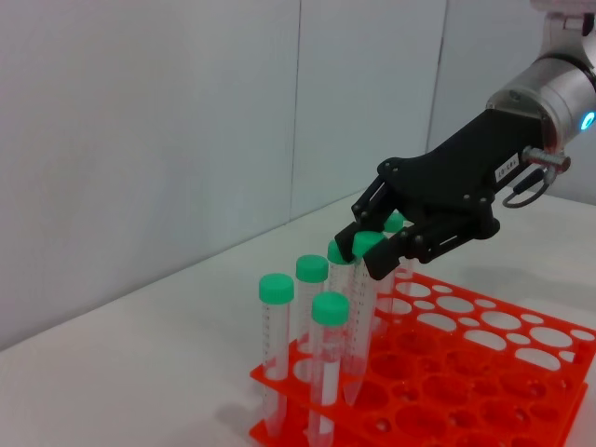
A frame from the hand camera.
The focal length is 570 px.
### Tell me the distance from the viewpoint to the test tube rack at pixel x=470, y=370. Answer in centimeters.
The test tube rack at pixel x=470, y=370 sits about 38.5 centimeters away.

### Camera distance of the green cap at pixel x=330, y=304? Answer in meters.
I'd estimate 0.319 meters.

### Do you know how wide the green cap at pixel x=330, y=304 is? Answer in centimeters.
It's about 2.0 centimeters across.

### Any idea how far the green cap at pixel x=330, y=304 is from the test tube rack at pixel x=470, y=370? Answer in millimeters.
Around 131 millimeters.

